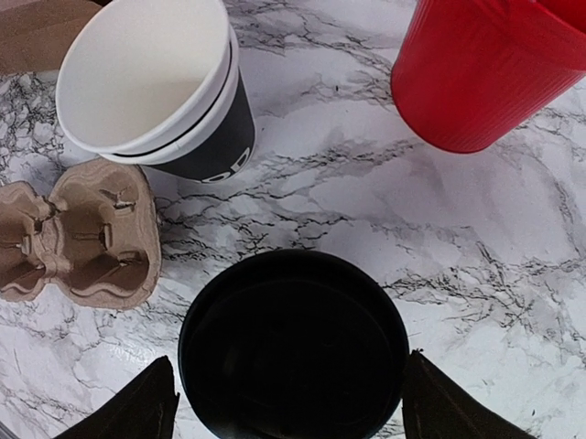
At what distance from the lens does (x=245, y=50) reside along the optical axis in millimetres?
243

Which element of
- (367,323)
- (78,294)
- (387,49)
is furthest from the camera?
(387,49)

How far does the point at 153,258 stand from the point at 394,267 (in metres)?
0.161

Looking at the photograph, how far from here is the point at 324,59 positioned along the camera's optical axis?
0.236 metres

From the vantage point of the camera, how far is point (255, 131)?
234mm

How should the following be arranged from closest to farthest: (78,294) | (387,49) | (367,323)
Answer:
(367,323), (78,294), (387,49)

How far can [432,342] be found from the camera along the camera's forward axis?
0.668ft

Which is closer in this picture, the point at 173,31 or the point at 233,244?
the point at 173,31

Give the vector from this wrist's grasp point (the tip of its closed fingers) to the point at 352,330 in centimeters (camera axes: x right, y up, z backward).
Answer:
(2.0, 1.6, -0.1)

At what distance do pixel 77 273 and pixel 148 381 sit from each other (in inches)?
6.96

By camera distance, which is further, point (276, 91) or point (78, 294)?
point (276, 91)

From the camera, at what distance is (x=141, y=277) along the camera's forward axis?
0.203m

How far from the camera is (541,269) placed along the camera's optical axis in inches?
7.86

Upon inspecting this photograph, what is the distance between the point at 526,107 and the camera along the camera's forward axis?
0.132 metres

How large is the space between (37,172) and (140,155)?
233mm

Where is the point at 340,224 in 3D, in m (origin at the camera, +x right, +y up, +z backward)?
(0.039, -0.005, -0.220)

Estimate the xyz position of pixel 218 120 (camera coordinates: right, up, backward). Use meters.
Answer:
(-0.029, 0.042, -0.132)

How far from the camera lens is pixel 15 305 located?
0.239 m

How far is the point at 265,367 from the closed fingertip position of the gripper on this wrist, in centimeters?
0.9

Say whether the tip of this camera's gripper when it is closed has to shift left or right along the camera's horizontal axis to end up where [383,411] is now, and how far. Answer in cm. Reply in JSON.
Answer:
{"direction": "right", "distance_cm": 3.2}

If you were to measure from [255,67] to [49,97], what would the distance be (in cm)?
23.5

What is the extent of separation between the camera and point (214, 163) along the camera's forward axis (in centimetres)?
17.3

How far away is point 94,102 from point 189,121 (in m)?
0.044

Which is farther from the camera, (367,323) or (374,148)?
(374,148)

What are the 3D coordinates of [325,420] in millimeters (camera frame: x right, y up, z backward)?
(14, -69, -91)

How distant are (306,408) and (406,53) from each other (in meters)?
0.207

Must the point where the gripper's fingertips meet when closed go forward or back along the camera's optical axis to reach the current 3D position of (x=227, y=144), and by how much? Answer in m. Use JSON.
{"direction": "forward", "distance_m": 0.069}
